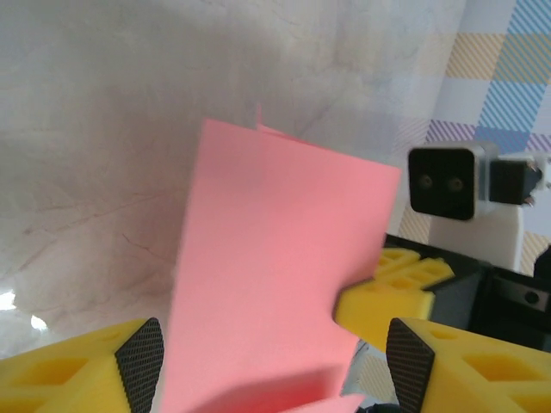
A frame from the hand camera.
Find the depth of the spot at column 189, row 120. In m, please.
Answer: 0.151
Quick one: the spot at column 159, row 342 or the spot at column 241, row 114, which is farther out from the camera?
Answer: spot at column 241, row 114
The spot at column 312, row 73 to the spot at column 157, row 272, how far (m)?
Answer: 0.161
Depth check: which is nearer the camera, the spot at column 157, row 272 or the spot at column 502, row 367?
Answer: spot at column 502, row 367
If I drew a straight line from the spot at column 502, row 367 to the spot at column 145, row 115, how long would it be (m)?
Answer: 0.134
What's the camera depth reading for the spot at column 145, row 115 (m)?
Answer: 0.132
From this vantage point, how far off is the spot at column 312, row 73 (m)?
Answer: 0.227
